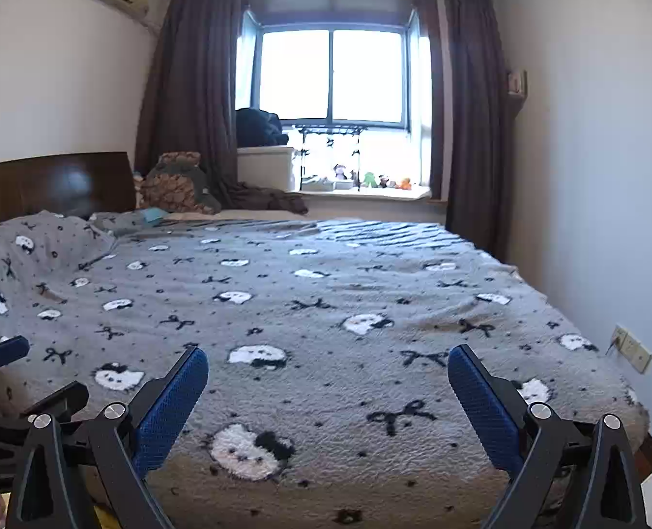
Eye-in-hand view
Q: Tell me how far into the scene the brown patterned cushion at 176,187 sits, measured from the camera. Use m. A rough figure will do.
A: The brown patterned cushion at 176,187 sits about 1.69 metres away.
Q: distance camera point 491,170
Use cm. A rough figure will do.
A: Roughly 159 centimetres.
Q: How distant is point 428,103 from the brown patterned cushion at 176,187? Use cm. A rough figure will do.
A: Just about 178 centimetres.
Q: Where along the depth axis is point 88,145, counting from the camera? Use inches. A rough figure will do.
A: It's about 48 inches away.
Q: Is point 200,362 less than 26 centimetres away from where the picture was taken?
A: yes
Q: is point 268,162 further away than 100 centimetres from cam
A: yes
